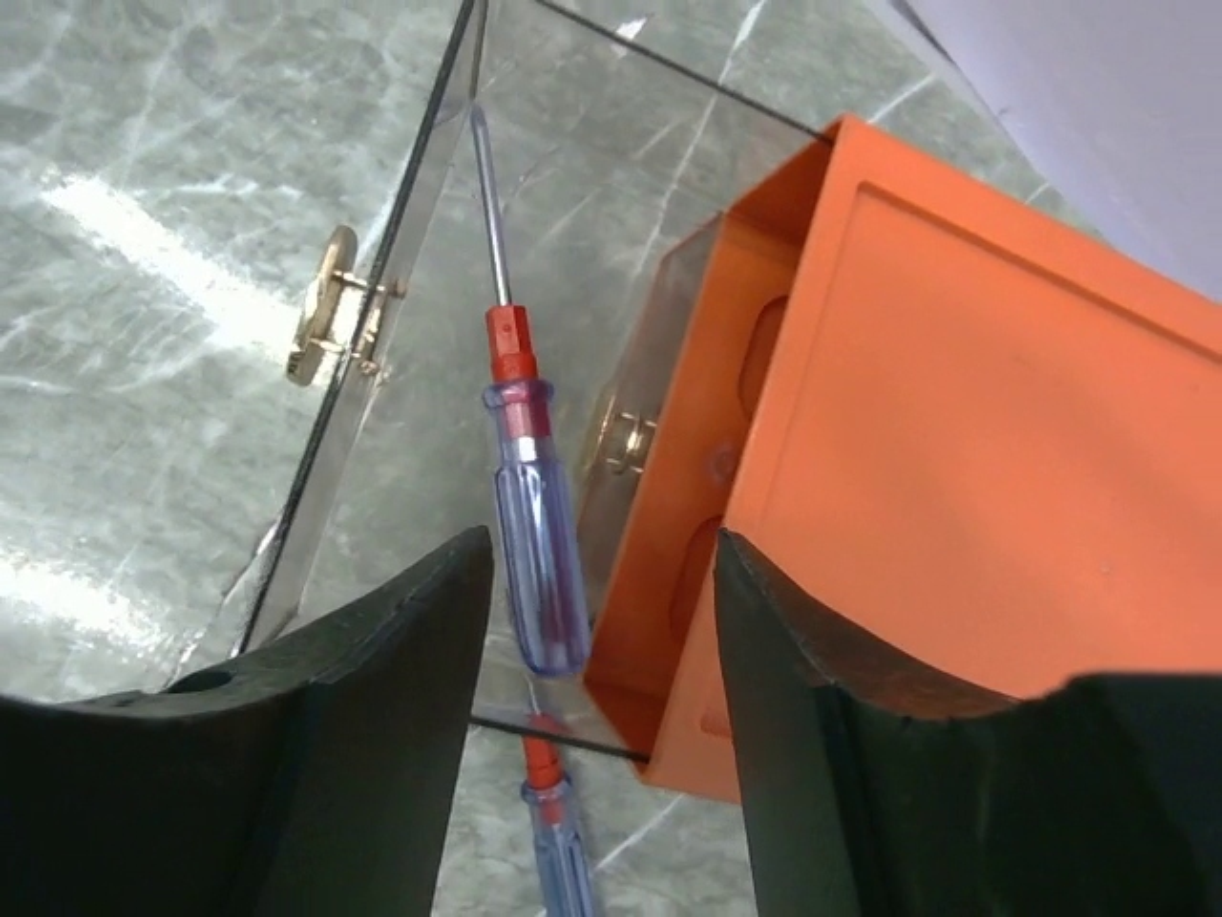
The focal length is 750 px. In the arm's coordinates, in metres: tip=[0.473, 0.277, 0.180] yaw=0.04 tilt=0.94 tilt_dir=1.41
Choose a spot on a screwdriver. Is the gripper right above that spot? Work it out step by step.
Screwdriver: pixel (537, 554)
Where the gripper would land: (554, 531)
Offset right in the image ≈ -0.004 m
Offset up in the image ≈ -0.006 m
Image right, in the arm's axes = (cos(yaw), sin(yaw)) = (cos(0.04), sin(0.04)) = (0.999, 0.040)
Image up, in the arm's axes = (-sin(yaw), cos(yaw)) = (-0.040, 0.999)
Move = offset right * image right + offset up * image up = -0.004 * (0.999, 0.040) + (-0.006) * (-0.040, 0.999) = (-0.004, -0.006) m
Target = tip + move = (0.473, 0.277) + (-0.004, -0.006) = (0.469, 0.271) m
Distance to move = sqrt((-0.004)^2 + (-0.006)^2) = 0.007 m
Lined up (within 0.02 m)? 0.007 < 0.02, so yes
